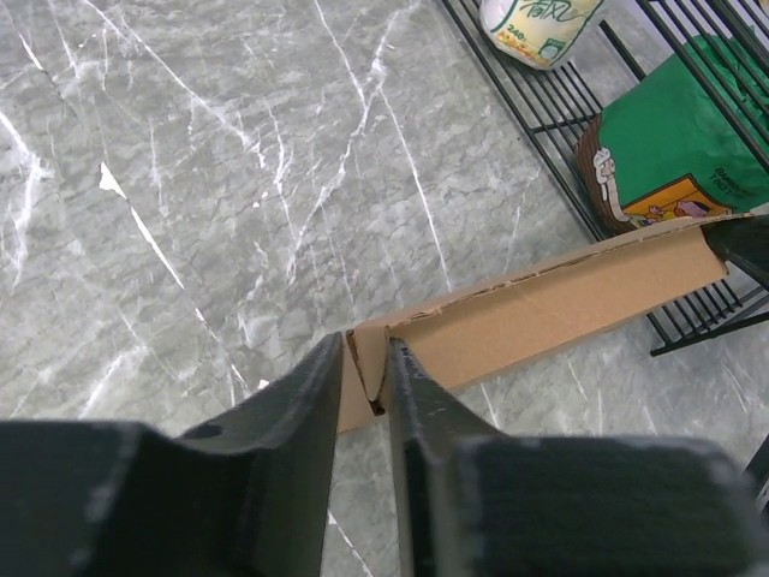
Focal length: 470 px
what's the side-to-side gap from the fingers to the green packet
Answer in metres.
Right by 0.198 m.

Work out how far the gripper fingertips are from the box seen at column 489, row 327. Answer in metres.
0.060 m.

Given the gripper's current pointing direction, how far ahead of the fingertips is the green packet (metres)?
0.201 m.

